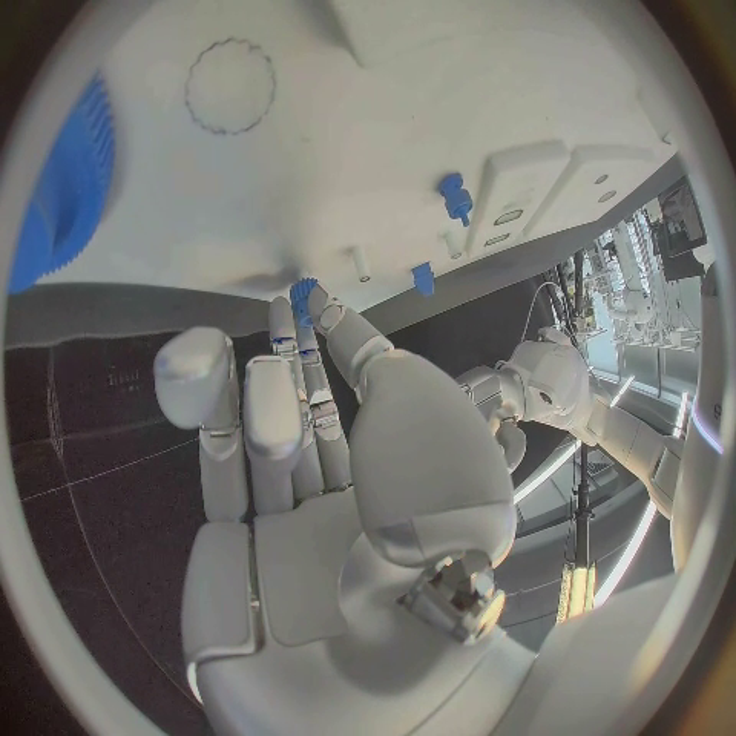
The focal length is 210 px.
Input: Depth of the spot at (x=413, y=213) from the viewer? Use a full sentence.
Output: The range from the camera to the spot at (x=413, y=213) is 111mm.
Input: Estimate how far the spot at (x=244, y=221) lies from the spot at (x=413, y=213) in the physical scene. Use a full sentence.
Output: The distance from the spot at (x=413, y=213) to the spot at (x=244, y=221) is 94mm.
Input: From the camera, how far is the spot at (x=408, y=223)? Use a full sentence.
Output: Judging by eye, the spot at (x=408, y=223) is 120mm from the camera.
